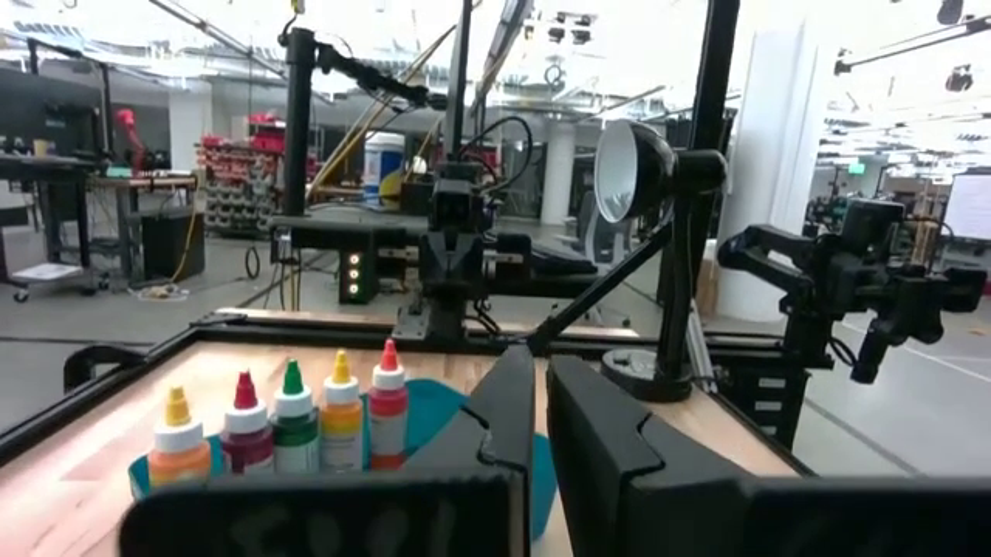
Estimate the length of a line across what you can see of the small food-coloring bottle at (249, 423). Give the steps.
Actual span: about 2.9 cm
Edges: (225, 423), (268, 423)
Span in the image = 268 - 225 = 43 px
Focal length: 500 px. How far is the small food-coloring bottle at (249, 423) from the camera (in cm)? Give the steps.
Depth = focal length * actual span / span in the image = 500 * 2.9 / 43 = 33.7 cm
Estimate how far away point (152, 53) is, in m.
4.467
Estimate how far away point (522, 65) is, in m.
4.525
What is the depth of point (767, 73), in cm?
367.4
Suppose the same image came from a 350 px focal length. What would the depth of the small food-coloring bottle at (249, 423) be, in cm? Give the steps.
Depth = focal length * actual span / span in the image = 350 * 2.9 / 43 = 23.6 cm
